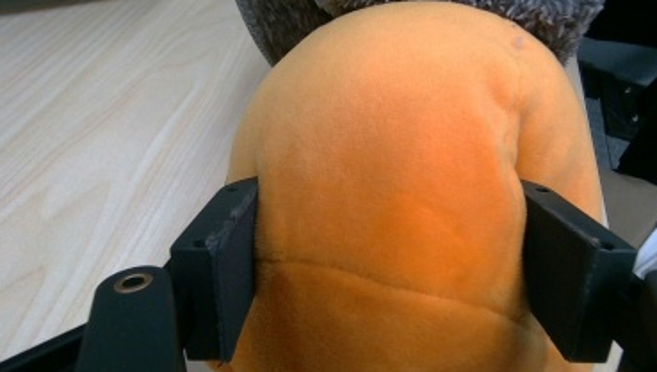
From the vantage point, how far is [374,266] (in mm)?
76

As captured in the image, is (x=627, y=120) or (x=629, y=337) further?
(x=627, y=120)

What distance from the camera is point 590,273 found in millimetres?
63

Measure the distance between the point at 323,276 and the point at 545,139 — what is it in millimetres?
58

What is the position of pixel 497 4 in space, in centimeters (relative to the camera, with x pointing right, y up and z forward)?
(4.8, 5.2, 10.6)

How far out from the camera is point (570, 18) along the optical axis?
104 mm

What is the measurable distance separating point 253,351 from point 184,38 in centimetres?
20.9

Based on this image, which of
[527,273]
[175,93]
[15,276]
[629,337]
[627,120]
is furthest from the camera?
[627,120]

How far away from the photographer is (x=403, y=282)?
7.5 cm

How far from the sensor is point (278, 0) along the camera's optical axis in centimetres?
13.1

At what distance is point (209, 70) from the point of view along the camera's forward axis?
0.22 m

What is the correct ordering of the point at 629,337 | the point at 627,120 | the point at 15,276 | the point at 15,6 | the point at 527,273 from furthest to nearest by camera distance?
1. the point at 627,120
2. the point at 15,6
3. the point at 15,276
4. the point at 527,273
5. the point at 629,337

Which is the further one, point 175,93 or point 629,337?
point 175,93

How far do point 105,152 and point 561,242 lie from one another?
0.19 metres

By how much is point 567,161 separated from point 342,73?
2.19 inches

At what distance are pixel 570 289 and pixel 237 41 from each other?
22.6cm

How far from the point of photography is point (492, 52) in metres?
0.08

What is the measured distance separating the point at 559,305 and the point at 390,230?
0.112 ft

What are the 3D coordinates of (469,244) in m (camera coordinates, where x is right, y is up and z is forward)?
(0.028, -0.012, 0.075)

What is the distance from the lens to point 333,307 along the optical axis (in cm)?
7.8

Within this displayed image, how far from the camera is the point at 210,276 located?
6.6 centimetres

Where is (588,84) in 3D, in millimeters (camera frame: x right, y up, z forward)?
(891, 348, 1265)

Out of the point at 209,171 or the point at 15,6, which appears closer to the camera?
the point at 209,171
